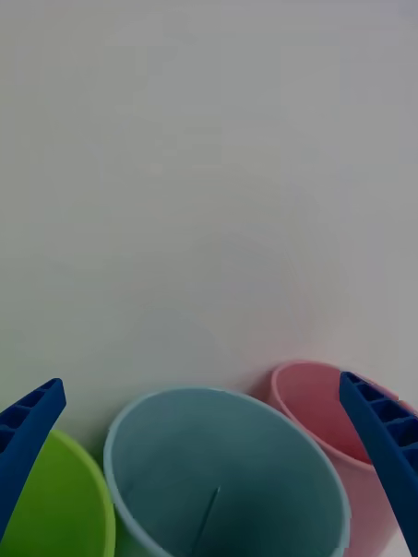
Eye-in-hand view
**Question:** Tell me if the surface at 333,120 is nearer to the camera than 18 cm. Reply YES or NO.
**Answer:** NO

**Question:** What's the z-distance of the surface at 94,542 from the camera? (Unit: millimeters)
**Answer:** about 188 mm

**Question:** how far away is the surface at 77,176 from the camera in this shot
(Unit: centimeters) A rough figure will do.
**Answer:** about 23 cm

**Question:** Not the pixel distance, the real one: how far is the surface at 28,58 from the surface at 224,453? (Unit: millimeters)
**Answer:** about 329 mm

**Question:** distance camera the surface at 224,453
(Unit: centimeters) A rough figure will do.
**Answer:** about 33 cm

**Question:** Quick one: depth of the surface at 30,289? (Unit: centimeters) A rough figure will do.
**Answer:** about 23 cm

